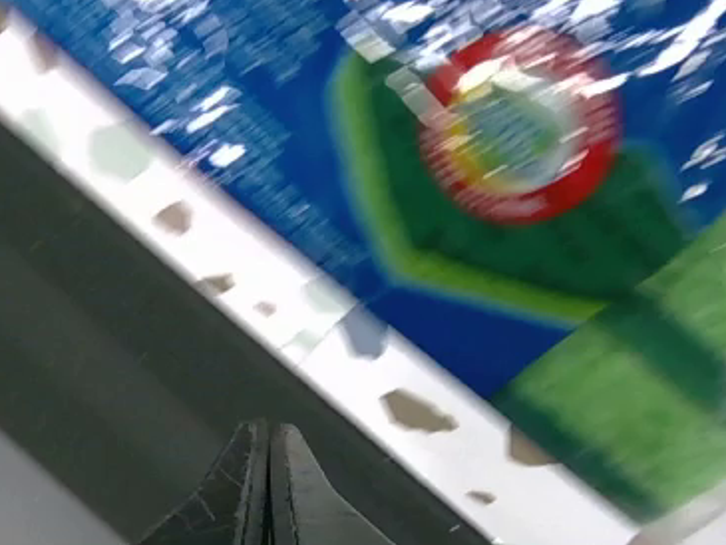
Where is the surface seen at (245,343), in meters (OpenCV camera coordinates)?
(-0.032, 0.019, 0.213)

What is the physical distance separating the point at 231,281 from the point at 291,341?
2.2 centimetres

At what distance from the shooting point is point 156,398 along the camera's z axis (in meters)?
0.231

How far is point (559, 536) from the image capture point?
20.3 centimetres

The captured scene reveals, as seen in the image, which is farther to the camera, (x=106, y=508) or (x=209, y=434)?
(x=106, y=508)

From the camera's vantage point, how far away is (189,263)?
20.9cm

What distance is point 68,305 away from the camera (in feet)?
0.748

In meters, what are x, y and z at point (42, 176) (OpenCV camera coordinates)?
(-0.089, -0.027, 0.212)

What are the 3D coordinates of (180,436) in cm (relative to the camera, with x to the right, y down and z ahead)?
(-5.6, 5.0, 23.4)

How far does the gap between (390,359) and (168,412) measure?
7.7cm

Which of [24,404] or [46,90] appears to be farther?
[24,404]

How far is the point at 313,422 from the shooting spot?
0.216 m

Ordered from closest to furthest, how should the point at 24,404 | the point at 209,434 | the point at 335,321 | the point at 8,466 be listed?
1. the point at 335,321
2. the point at 209,434
3. the point at 24,404
4. the point at 8,466

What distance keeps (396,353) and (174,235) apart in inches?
2.62

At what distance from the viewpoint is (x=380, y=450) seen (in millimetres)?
213

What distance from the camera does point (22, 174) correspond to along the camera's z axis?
21.4 centimetres

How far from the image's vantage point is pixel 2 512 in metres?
0.294

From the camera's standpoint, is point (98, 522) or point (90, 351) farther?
point (98, 522)

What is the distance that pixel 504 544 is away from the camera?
212 millimetres

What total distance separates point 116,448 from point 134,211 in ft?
0.282

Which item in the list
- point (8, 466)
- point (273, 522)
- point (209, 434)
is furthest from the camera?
point (8, 466)

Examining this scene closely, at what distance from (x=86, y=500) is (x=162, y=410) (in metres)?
0.064

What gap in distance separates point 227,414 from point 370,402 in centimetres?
4.6
